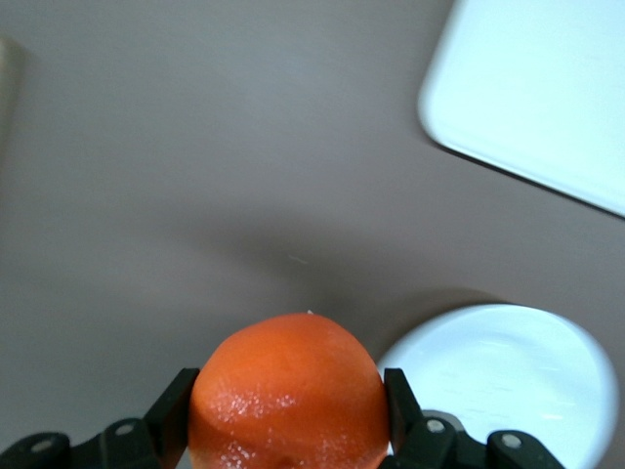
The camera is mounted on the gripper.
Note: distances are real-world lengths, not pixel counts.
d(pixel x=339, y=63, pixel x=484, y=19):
12 cm
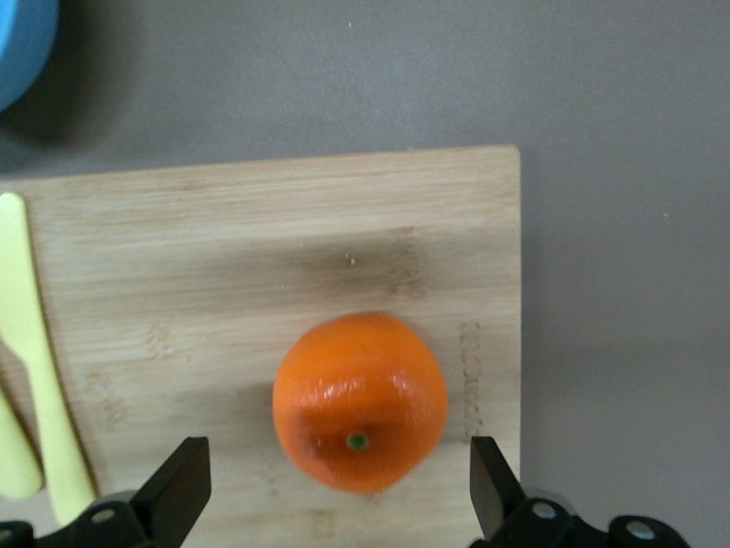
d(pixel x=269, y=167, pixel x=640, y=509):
29 cm
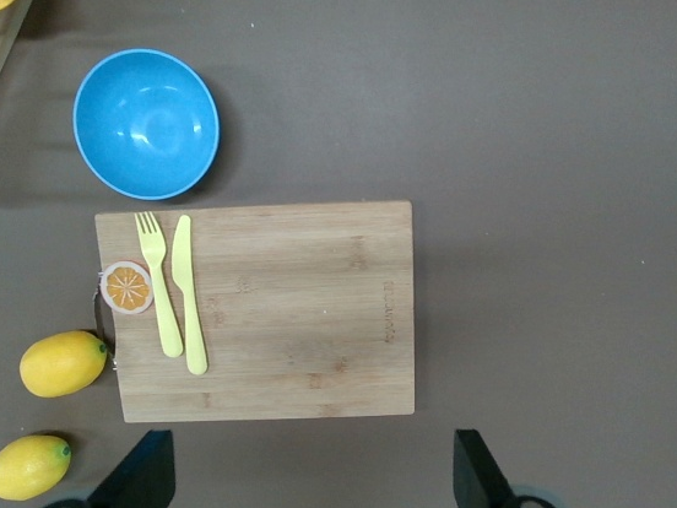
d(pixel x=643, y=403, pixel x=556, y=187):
27 cm
